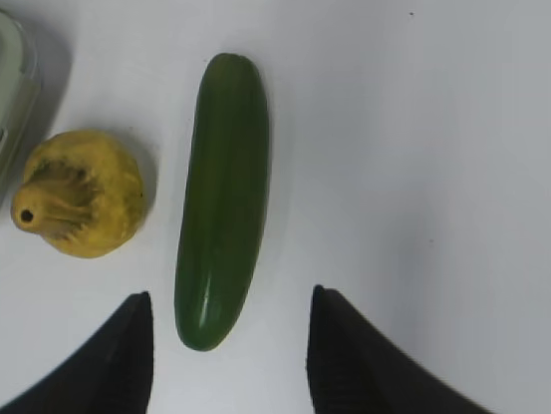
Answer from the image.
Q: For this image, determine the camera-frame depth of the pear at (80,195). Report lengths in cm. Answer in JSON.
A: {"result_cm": 25.9}
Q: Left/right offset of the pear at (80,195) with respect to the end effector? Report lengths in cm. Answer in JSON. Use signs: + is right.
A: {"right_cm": -7.7}
